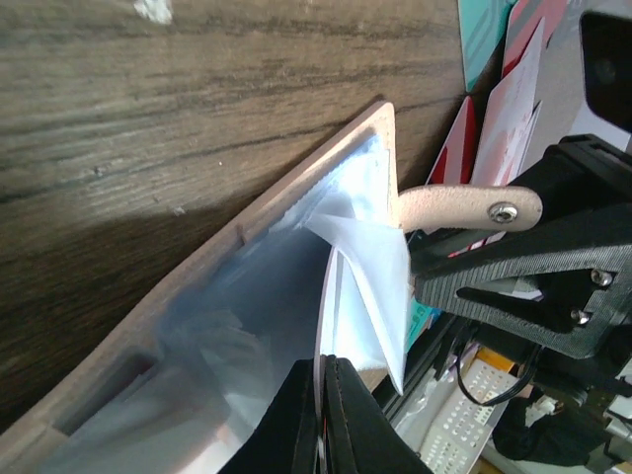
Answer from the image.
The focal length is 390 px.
How far off is the point at (80, 69) from whoever took this picture in centimetres? -> The point at (80, 69) has a depth from the camera of 4.6cm.
What's the depth of the point at (99, 53) in this frame in centimetres? -> Measured from the camera, the point at (99, 53) is 4.7cm away.
what depth is the point at (132, 296) at
Use centimetres. -> Relative to the camera, the point at (132, 296) sits at a depth of 6.6cm.
In this picture, how far from the camera is the point at (563, 267) in centimetres? -> The z-distance from the camera to the point at (563, 267) is 13.4cm.
Looking at this photo, what's the depth of the point at (191, 238) in centimetres? -> Along the camera's viewing axis, the point at (191, 238) is 7.1cm out.
How far away from the viewer does the point at (138, 409) sit in centimetres? -> By my estimate, the point at (138, 409) is 6.7cm from the camera.
Depth to the point at (87, 425), please. Use centimetres. -> The photo places the point at (87, 425) at a depth of 6.0cm.
